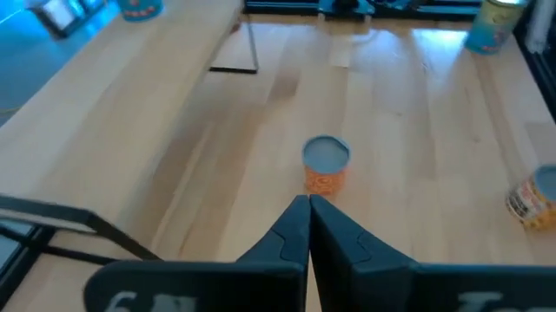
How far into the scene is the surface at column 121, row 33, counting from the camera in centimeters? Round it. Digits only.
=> 41
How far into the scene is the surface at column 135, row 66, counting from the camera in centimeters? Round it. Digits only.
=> 36
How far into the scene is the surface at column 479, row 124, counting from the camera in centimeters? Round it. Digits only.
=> 46
